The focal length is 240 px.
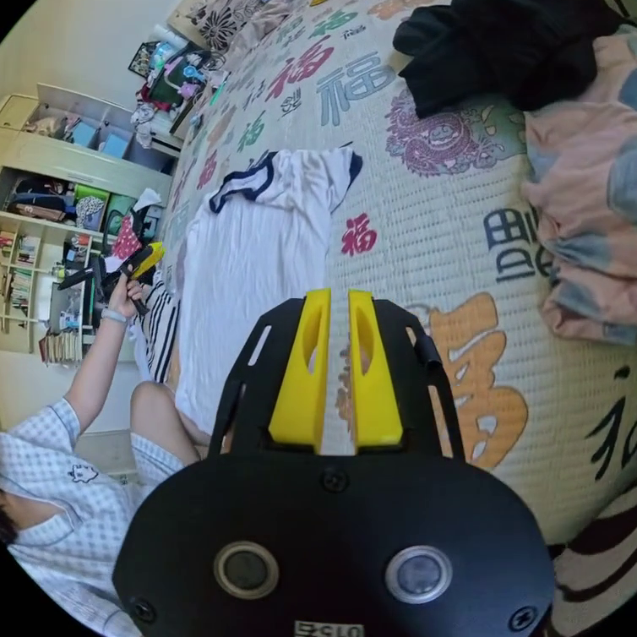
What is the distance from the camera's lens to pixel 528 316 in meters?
0.15

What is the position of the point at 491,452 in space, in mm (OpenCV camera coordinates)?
(152, 126, 162)

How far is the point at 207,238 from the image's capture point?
51.8 centimetres

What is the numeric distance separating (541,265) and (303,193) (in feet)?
1.00

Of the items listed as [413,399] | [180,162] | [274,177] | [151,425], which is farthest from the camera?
[180,162]

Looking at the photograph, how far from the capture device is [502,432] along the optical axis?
0.16 metres

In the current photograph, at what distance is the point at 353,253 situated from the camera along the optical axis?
258 millimetres

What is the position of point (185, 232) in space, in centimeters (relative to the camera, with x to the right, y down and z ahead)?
(-42.0, -25.6, 65.2)

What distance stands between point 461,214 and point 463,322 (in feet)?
0.34

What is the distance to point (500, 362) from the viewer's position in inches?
6.49

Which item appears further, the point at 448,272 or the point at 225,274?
the point at 225,274

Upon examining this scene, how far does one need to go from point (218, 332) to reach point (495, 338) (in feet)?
1.45

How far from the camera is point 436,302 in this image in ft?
0.66

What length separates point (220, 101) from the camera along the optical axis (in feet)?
2.37

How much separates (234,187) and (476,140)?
41.8cm

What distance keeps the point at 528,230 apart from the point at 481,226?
0.146 feet

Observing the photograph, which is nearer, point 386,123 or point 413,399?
point 413,399

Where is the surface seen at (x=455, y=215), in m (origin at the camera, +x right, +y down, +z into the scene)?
(0.129, -0.097, 0.188)

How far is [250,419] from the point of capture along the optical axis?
0.219 feet

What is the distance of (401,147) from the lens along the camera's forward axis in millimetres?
219

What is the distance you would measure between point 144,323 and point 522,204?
2.940ft

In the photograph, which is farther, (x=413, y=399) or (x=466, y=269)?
(x=466, y=269)

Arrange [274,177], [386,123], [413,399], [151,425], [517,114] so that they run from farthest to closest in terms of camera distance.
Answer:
[151,425]
[274,177]
[386,123]
[517,114]
[413,399]
